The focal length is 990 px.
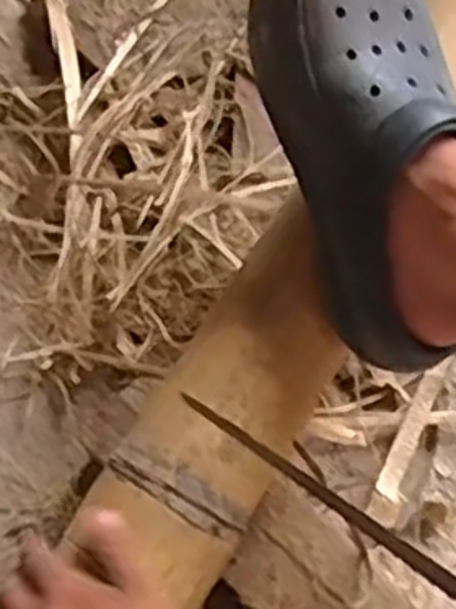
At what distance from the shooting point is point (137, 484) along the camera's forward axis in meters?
0.60

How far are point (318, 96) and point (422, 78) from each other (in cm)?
6.6

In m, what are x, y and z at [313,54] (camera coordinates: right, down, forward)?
(0.050, -0.146, 0.572)

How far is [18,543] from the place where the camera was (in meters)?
0.73

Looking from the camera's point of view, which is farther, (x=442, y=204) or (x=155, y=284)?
(x=155, y=284)

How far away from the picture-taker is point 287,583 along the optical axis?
65.9 centimetres

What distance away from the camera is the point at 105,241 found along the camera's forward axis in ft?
2.63

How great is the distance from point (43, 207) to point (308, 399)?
317mm

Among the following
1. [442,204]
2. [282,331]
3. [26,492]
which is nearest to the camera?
[442,204]

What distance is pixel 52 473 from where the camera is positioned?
0.76 meters

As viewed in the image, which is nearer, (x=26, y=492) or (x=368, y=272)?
(x=368, y=272)

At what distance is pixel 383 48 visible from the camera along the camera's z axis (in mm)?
585

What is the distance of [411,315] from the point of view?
0.59 m

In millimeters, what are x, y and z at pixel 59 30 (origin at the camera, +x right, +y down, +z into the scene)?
(-153, -250, 894)

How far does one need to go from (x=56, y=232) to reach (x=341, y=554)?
354mm

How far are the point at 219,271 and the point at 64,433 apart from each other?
17.6cm

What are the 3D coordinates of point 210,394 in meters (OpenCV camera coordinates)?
(-0.010, 0.055, 0.606)

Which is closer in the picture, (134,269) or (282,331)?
(282,331)

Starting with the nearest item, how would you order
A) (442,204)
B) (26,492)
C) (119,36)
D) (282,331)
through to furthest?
(442,204) → (282,331) → (26,492) → (119,36)

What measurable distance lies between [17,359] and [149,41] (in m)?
0.34

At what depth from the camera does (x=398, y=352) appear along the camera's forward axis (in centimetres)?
60.5

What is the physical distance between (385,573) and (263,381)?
0.20m

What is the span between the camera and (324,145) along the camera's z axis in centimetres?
58.2
